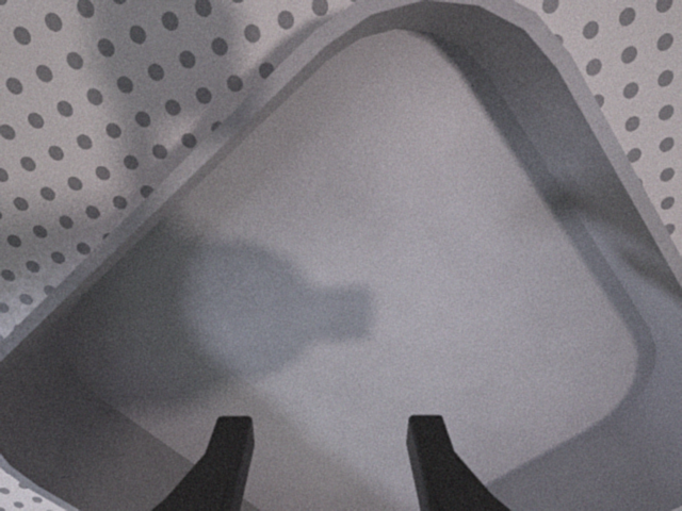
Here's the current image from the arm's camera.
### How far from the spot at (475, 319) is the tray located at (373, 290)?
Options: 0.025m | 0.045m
0.045m

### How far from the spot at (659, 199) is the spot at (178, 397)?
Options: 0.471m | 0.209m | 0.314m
0.209m

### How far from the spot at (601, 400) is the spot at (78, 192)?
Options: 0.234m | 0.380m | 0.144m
0.234m

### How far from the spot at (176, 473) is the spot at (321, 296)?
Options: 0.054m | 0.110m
0.110m

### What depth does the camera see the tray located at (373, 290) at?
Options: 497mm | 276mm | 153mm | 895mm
153mm

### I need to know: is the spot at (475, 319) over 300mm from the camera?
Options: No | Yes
No

